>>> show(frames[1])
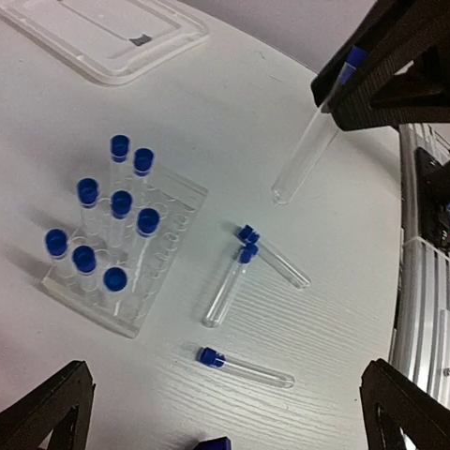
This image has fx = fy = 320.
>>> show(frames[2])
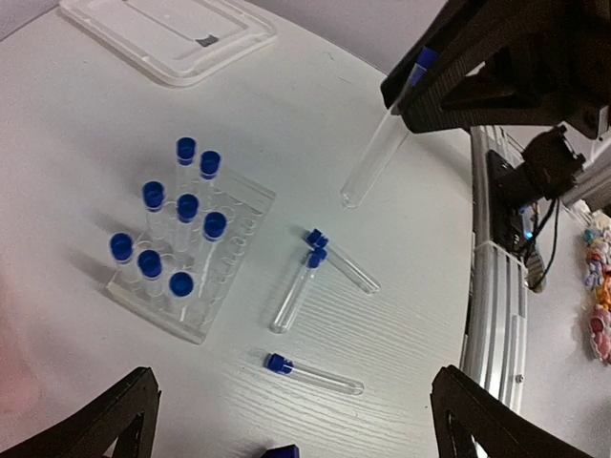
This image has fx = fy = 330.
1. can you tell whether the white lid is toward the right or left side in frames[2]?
left
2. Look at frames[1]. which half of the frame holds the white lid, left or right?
left
